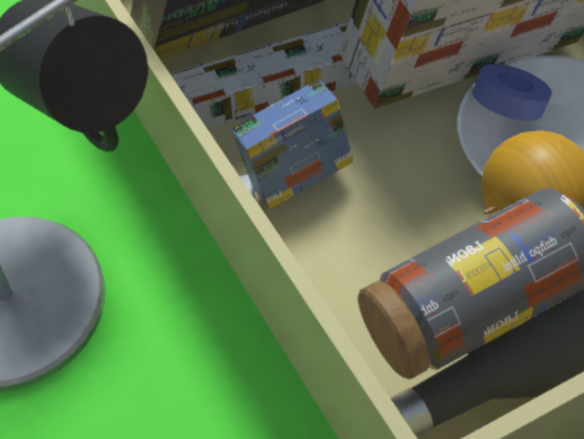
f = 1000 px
Give me the depth of the mug at [74, 69]. Answer in a sentence.
Answer: In this image, the depth of the mug at [74, 69] is roughly 25.3 inches.
Tell me if the box at [293, 143] is farther away than the point at [303, 313].
Answer: yes
How far apart, point to point, are the point at [467, 271] and the box at [293, 143]? Reply in plain English.
Answer: Straight-line distance, the point at [467, 271] to the box at [293, 143]: 7.8 inches.
Is the point at [467, 271] in front of the point at [74, 343], as seen from the camera?
Answer: yes
Do you think the point at [92, 391] or the point at [537, 57] is closer to the camera? Answer in a sentence.
Answer: Between the point at [92, 391] and the point at [537, 57], the one that comes first in depth is the point at [92, 391].
Of the point at [580, 209] and the point at [147, 11], which is a longer way from the camera? Answer in a sentence.
Answer: In terms of distance to the camera, between the point at [580, 209] and the point at [147, 11] the larger belongs to the point at [147, 11].
